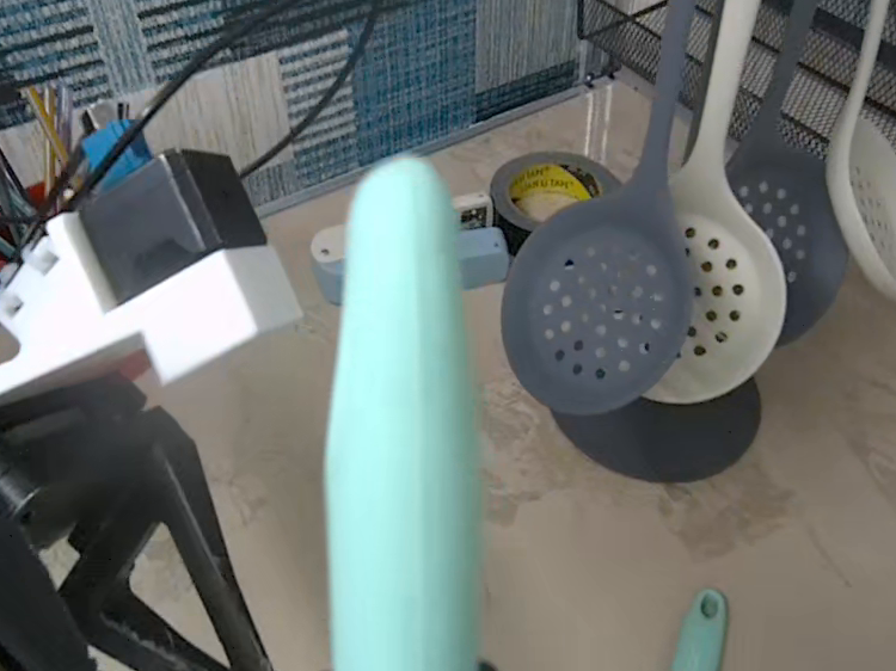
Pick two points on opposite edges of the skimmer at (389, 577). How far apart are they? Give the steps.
Actual size ≈ 1.3 cm
Edges: (329, 577), (479, 577)
Size in pixels = 479 - 329 = 150 px
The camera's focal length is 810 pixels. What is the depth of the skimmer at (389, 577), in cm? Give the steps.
Depth = focal length × actual size / size in pixels = 810 × 1.3 / 150 = 7.0 cm
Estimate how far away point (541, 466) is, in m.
0.515
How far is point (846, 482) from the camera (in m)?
0.493
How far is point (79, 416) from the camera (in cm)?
22.9
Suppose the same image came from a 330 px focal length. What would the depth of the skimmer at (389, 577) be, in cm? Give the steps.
Depth = focal length × actual size / size in pixels = 330 × 1.3 / 150 = 2.9 cm
